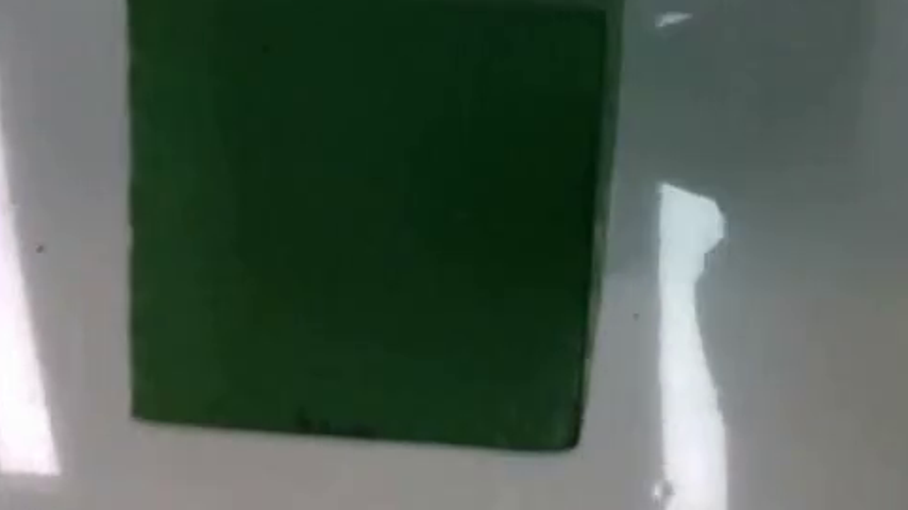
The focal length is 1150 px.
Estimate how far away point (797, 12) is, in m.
0.166
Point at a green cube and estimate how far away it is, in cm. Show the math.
Location: (374, 121)
Endpoints: (133, 171), (603, 205)
Apparent size = sqrt((603 - 133)^2 + (205 - 171)^2) = 471 px
Actual size ≈ 5.1 cm
Depth = focal length * actual size / apparent size = 1150 * 5.1 / 471 = 12.5 cm
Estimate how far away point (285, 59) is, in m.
0.121
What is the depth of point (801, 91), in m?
0.167
